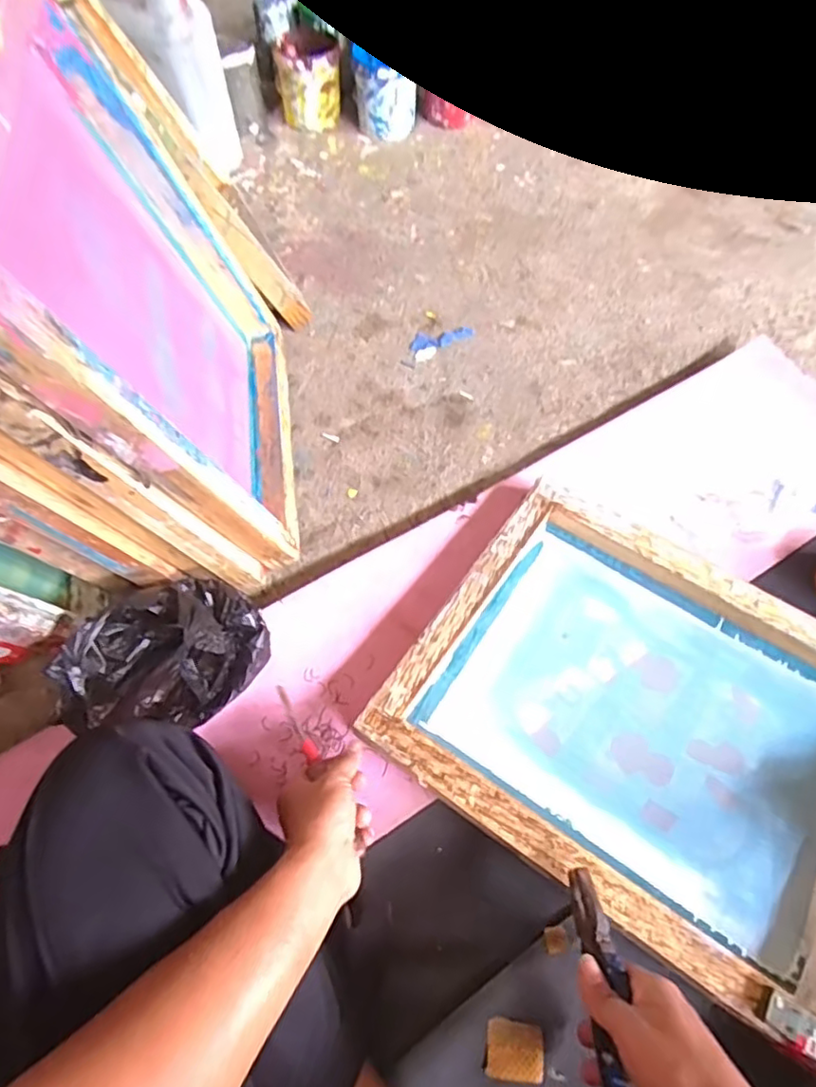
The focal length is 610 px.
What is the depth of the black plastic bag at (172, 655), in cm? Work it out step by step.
Edges: (56, 688), (268, 630)
True span ≈ 22.5 cm
Apparent span = √((268 - 56)² + (688 - 630)²) = 220 px
Distance = focal length × true span / apparent span = 610 × 22.5 / 220 = 62.4 cm
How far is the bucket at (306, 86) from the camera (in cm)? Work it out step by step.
Edges: (306, 27), (309, 133)
True span ≈ 20.5 cm
Apparent span = √((309 - 306)² + (133 - 27)²) = 106 px
Distance = focal length × true span / apparent span = 610 × 20.5 / 106 = 118.0 cm
